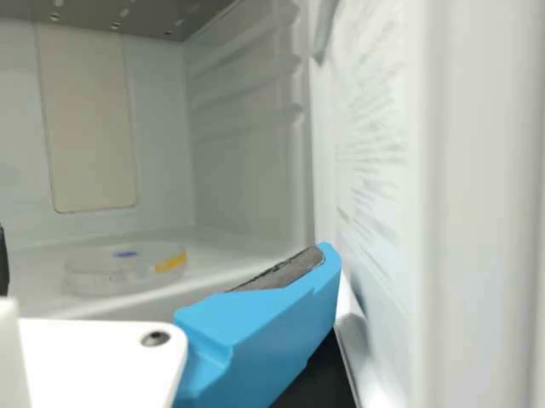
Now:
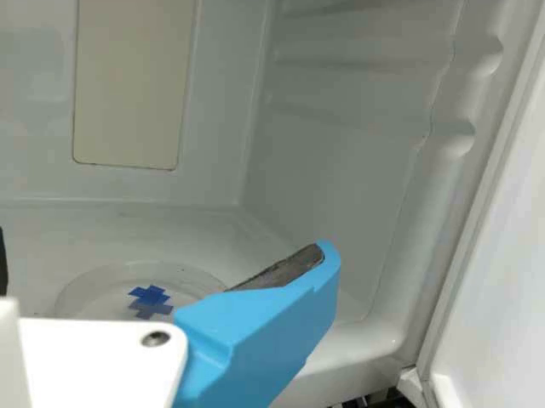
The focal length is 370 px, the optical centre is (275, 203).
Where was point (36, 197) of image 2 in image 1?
[31, 245]
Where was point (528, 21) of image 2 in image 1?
[304, 41]
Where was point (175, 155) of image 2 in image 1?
[134, 193]
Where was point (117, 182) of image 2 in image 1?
[92, 222]
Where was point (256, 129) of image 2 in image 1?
[193, 161]
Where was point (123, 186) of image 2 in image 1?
[98, 225]
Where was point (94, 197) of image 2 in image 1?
[76, 238]
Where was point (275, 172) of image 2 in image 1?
[213, 186]
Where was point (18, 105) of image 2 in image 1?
[8, 178]
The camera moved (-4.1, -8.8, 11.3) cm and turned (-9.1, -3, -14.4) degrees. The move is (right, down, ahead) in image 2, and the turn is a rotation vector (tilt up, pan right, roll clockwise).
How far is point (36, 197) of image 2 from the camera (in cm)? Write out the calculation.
Same point in image 1: (31, 245)
Lens distortion: small
Without the rotation = (31, 245) rotated by (9.1, 3, 14.4) degrees = (61, 128)
Disparity in y = 128 - 197 = -69 px
Pixels from centre = 128 - 203 = -75 px
Depth = (focal length × move down - pixels from centre × move ahead) / disparity = (370 × (-8.8) - (-75) × 11.3) / (-69) = (-3256 - (-847.5)) / (-69) = -2408.5 / (-69) = 34.9 cm
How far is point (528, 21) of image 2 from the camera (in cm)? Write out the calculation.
Same point in image 1: (304, 41)
Lens distortion: small
Without the rotation = (304, 41) rotated by (9.1, 3, 14.4) degrees = (378, -20)
Disparity in x = 378 - 528 = -150 px
Pixels from centre = 378 - 275 = 103 px
Depth = (focal length × move right - pixels from centre × move ahead) / disparity = (370 × (-4.1) - 103 × 11.3) / (-150) = (-1517 - 1163.9) / (-150) = -2680.9 / (-150) = 17.9 cm
